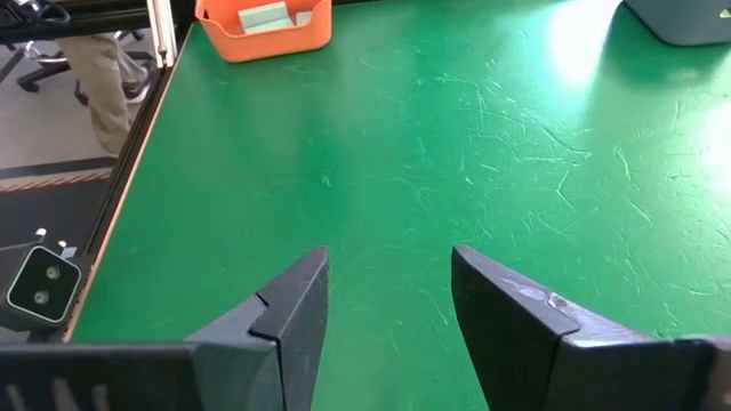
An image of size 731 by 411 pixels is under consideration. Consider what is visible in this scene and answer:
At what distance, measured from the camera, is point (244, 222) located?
0.995 feet

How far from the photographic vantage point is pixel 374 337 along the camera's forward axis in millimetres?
241

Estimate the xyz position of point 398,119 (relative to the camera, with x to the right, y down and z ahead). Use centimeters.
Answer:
(3.8, -8.1, 36.4)

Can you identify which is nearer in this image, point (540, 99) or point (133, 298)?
point (133, 298)

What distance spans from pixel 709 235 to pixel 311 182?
12.13 inches

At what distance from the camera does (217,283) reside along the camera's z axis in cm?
27.1

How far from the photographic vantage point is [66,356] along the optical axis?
0.03m

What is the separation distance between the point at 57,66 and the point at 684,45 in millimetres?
2349

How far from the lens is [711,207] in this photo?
0.925 ft

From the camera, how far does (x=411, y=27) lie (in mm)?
468

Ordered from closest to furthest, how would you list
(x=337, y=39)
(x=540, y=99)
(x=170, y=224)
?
(x=170, y=224), (x=540, y=99), (x=337, y=39)

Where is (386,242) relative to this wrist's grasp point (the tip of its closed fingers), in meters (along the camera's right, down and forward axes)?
(0.010, 0.013, 0.173)

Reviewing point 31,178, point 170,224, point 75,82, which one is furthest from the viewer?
point 75,82

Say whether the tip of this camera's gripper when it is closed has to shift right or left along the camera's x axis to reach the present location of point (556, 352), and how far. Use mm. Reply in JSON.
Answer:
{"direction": "right", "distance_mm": 21}

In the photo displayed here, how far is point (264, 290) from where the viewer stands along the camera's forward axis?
0.08 meters

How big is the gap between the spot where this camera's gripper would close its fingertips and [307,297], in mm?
40

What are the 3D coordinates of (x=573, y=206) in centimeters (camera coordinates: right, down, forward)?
(17.0, 0.4, 29.1)

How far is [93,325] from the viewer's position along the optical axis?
25.8 cm

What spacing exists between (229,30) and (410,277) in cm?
40.4

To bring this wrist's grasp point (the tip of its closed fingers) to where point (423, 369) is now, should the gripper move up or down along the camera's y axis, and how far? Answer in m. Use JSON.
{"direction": "down", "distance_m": 0.086}

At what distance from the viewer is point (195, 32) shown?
499mm

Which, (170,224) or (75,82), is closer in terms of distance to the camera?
(170,224)

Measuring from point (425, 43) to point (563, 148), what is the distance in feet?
0.69

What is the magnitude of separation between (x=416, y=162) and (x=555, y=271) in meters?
0.14

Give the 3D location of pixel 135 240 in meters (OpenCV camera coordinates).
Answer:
(-0.184, 0.032, 0.300)

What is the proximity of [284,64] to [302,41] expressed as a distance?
3.3 cm

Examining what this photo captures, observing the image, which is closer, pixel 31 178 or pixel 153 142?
pixel 153 142
